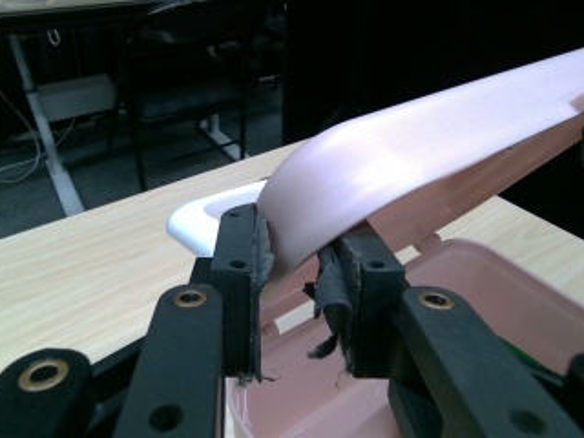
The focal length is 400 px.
Q: Does the spot at (223, 35) sit beyond the 170 centimetres mark from the camera?
A. No
B. Yes
A: A.
Q: Is the spot at (236, 354) nearer to the camera than the spot at (192, 130), or the other way round?
A. the spot at (236, 354)
B. the spot at (192, 130)
A: A.
Q: What depth does the camera see the spot at (185, 298) at?
A. 31.4 centimetres
B. 14.8 centimetres
C. 66.5 centimetres
D. 7.0 centimetres
A: D.
Q: Which sits in front relative to the camera, the spot at (93, 256) or the spot at (557, 292)?
A. the spot at (93, 256)
B. the spot at (557, 292)
A: B.
Q: If I'm looking through this camera, how far away is the spot at (110, 333)?
A. 14.2 centimetres
B. 8.9 centimetres
C. 36.0 centimetres
D. 22.6 centimetres
A: C.
Q: Not the pixel distance, the real one: how far is the spot at (557, 292) from the spot at (236, 354)?
A. 50.5 centimetres
B. 26.5 centimetres
A: B.
Q: In the actual world, the spot at (93, 256) is how far from the spot at (185, 298)?
A. 42.2 centimetres
B. 26.9 centimetres
A: A.
